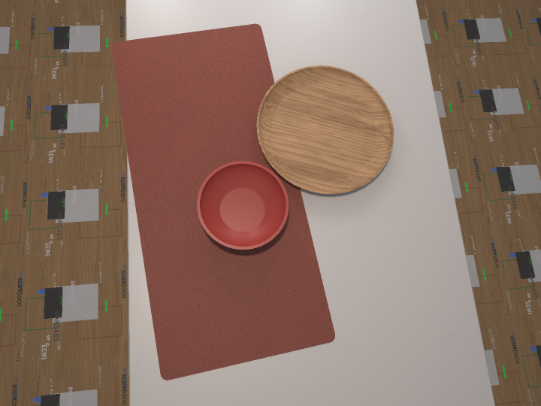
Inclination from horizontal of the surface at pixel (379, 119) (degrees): 21
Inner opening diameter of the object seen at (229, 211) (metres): 0.126
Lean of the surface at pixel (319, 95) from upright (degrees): 90
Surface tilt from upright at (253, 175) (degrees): 46
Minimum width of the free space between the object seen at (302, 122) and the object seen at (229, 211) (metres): 0.018
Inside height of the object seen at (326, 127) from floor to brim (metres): 0.014
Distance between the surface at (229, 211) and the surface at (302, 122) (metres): 0.193
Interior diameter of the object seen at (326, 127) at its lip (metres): 0.218
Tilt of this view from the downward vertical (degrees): 16
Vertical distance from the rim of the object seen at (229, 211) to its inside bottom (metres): 0.031
